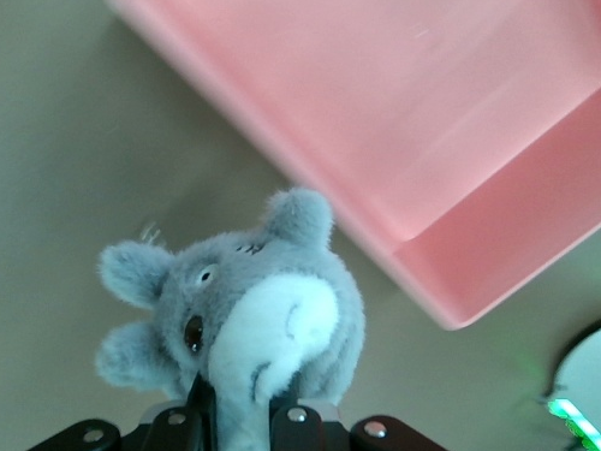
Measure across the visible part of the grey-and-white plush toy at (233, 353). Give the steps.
Real size ≈ 8.4 cm
Endpoints: (132, 386), (362, 313)
Size in the image = √((362 − 132)² + (386 − 313)²) = 241 px
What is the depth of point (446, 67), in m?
0.348
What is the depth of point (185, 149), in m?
0.341
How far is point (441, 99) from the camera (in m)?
0.359
